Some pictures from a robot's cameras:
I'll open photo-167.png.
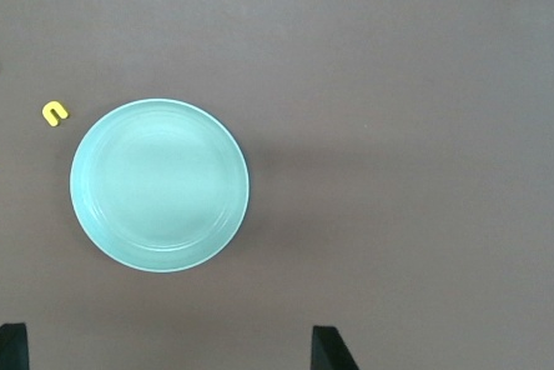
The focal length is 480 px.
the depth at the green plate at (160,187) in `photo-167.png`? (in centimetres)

That's 55.6 cm.

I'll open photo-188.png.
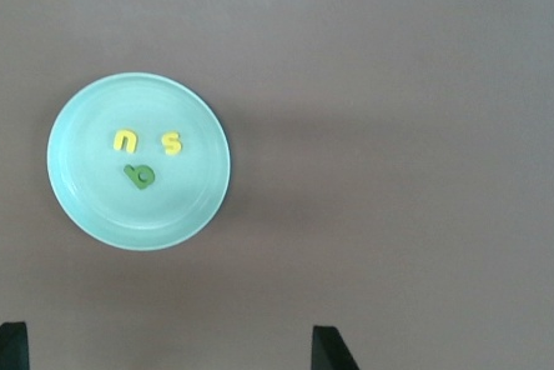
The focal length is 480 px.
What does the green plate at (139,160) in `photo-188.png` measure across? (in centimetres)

Around 20.1 cm across.

